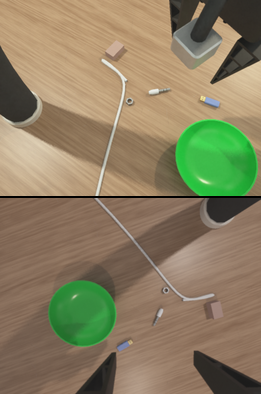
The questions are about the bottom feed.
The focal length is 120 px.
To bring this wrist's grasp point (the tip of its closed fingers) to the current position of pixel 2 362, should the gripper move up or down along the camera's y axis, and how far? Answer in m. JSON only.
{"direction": "down", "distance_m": 0.126}

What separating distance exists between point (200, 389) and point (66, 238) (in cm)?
59.2

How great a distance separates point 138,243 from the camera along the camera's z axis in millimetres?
333

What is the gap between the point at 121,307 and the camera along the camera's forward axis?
1.132ft

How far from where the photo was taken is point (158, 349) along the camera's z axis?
1.177 feet

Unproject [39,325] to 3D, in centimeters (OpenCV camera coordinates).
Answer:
(-25.7, 8.3, 34.2)

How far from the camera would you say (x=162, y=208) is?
12.89 inches

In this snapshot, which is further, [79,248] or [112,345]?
[112,345]

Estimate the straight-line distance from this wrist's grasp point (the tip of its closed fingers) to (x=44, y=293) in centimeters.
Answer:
34.5

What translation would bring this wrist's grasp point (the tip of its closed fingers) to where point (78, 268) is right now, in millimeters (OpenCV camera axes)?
(-168, -139, 210)

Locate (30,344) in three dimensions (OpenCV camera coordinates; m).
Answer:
(-0.287, 0.137, 0.345)

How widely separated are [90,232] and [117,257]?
9.8 centimetres

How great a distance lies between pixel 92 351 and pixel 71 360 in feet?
0.221

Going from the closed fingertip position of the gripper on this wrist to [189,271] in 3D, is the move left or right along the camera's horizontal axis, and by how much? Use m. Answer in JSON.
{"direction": "right", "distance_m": 0.142}

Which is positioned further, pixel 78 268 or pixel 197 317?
pixel 197 317

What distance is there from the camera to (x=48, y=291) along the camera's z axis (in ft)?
1.100

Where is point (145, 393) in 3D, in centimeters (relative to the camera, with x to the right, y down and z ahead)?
(4.4, 29.7, 36.8)

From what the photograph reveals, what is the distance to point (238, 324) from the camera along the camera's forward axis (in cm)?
36.0

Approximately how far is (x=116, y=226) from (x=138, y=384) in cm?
46.0

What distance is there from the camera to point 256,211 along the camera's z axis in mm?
336

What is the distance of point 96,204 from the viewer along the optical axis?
321 millimetres

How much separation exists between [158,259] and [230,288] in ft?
0.755

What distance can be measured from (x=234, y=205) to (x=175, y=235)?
124 millimetres

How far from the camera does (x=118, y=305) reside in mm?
345
